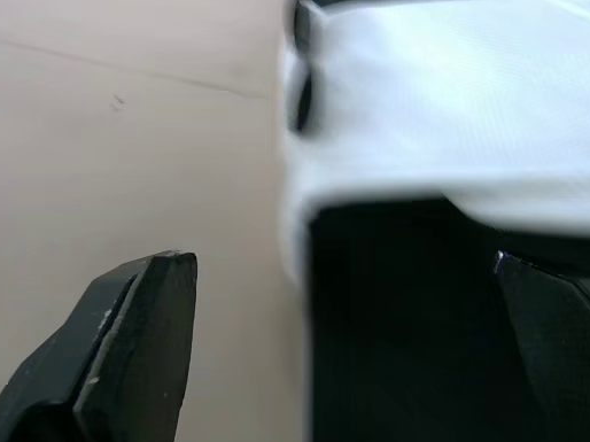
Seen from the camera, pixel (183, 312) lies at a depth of 90 mm.
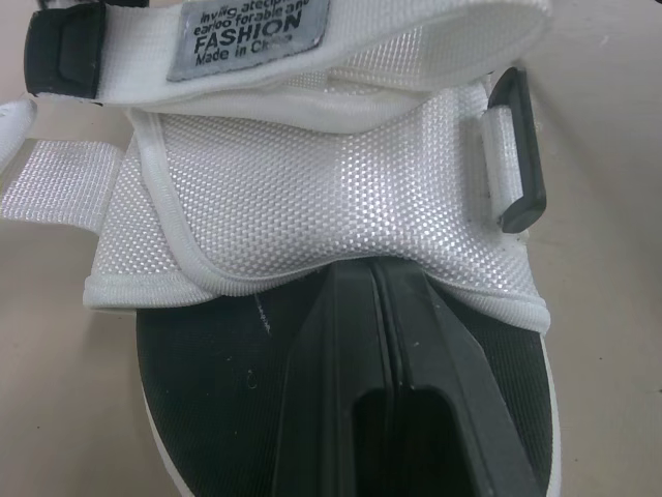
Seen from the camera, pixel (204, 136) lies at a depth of 109 mm.
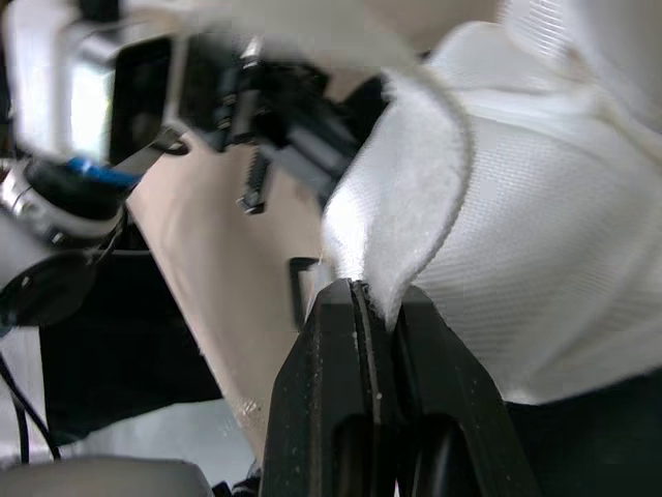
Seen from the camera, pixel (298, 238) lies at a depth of 210 mm.
